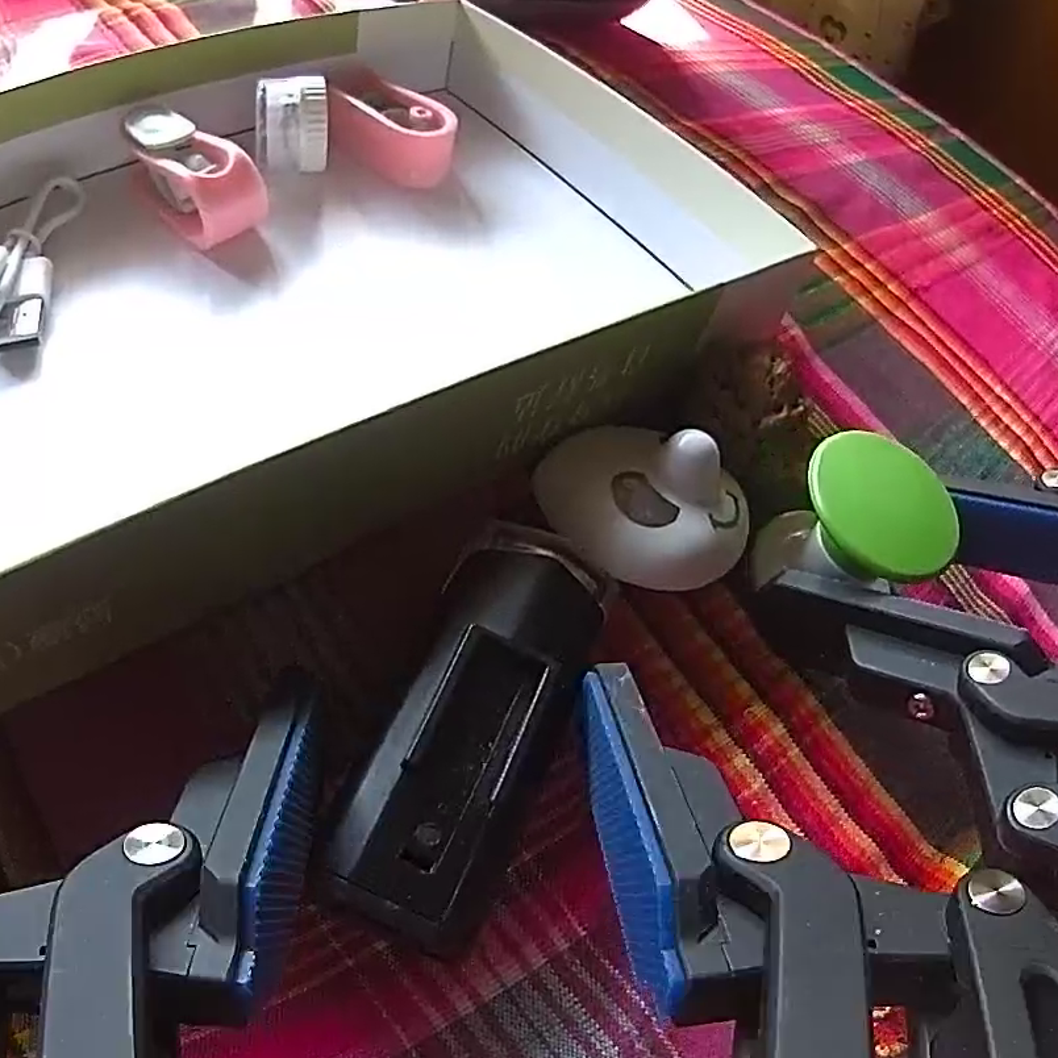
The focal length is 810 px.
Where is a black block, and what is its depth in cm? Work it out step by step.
Location: (461, 746)
Edge pixels: (403, 702), (539, 769)
Size in the image = sqrt((539 - 403)**2 + (769 - 702)**2) = 152 px
Physical size ~ 2.1 cm
Depth = focal length * physical size / size in the image = 810 * 2.1 / 152 = 11.2 cm
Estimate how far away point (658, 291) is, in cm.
20.1
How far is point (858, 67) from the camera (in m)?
0.365
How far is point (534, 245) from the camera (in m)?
0.206
